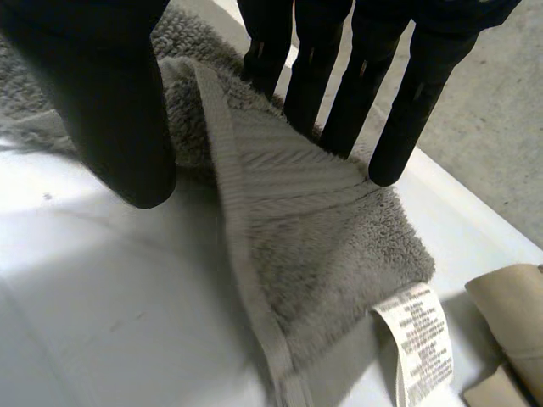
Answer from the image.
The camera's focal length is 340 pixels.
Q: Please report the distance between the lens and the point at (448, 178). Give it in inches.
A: 18.7in
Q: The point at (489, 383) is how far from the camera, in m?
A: 0.141m
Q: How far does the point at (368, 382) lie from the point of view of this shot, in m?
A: 0.125m
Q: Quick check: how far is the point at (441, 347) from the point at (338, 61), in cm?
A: 50.6cm
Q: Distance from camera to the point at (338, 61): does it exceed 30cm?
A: yes
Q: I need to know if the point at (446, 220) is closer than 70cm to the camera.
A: yes
